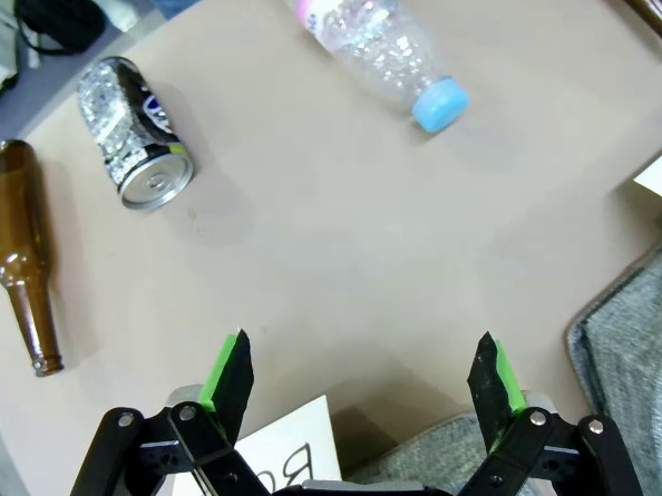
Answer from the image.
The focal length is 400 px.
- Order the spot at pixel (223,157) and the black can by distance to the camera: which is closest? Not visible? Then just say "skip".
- The black can
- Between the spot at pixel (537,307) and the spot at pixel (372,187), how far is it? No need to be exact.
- 13 cm
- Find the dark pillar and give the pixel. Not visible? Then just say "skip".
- skip
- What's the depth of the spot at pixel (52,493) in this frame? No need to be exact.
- 27 cm
